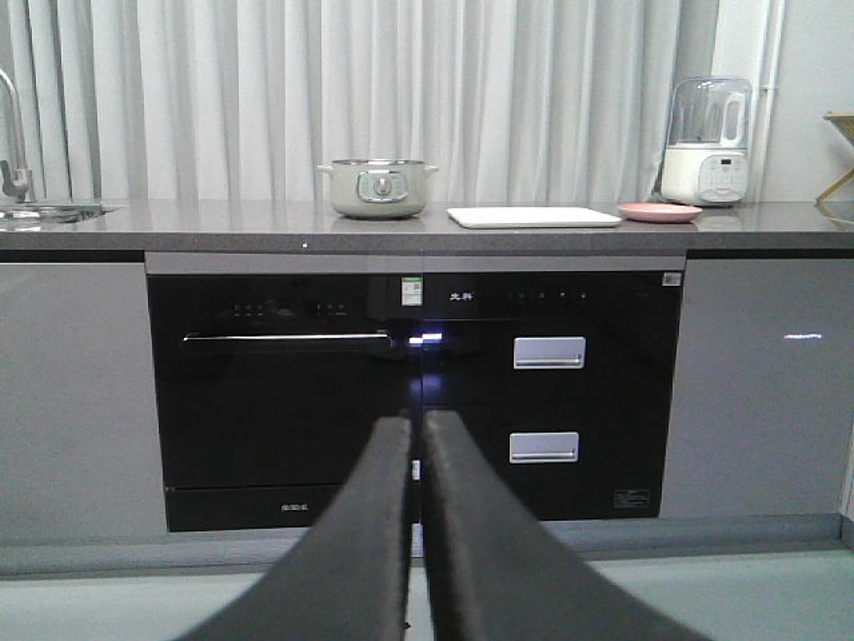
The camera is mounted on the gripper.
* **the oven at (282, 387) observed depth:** 4.8 ft
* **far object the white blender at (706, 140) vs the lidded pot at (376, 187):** The white blender
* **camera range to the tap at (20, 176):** 5.6 ft
